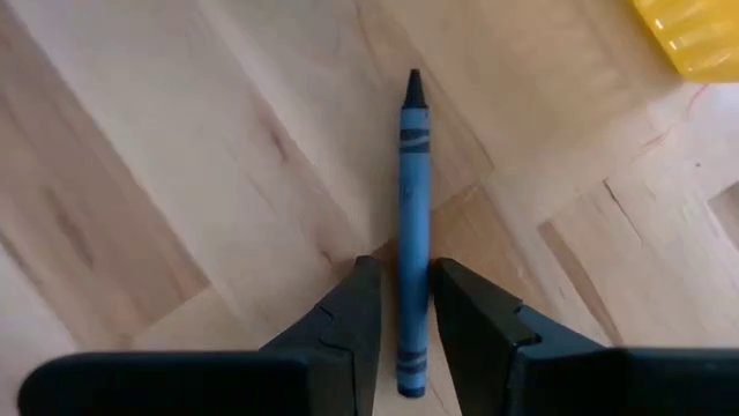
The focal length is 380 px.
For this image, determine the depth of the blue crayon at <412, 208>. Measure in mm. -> 104 millimeters
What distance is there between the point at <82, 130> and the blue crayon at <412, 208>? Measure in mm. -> 98 millimeters
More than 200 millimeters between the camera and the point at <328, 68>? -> no
